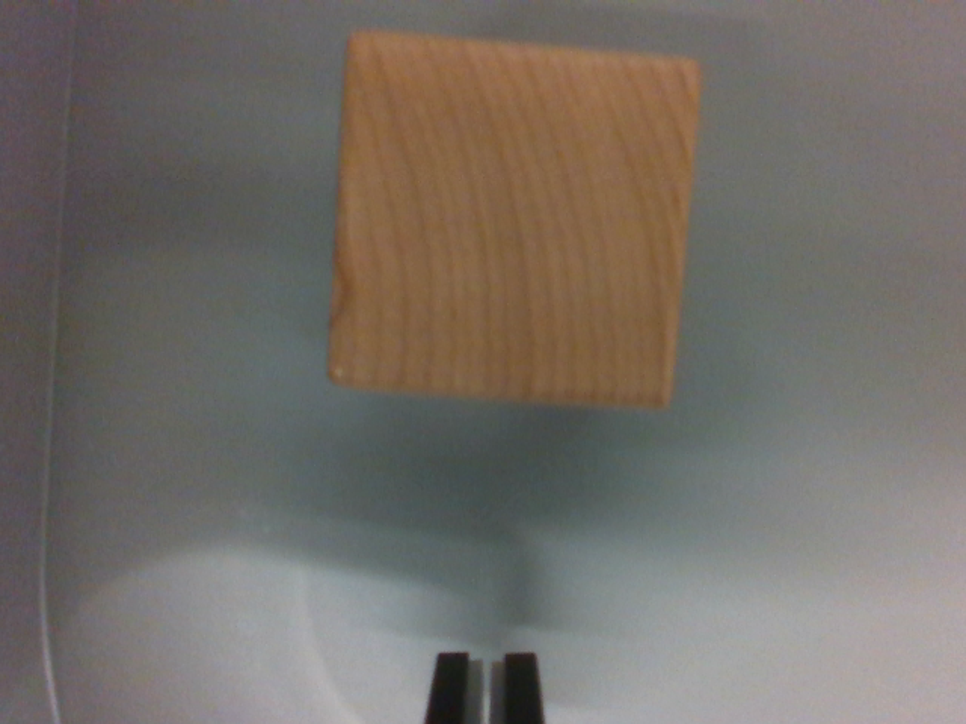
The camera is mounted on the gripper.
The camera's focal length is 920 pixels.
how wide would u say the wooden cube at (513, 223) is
4.3cm
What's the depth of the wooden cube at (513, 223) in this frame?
11.4cm
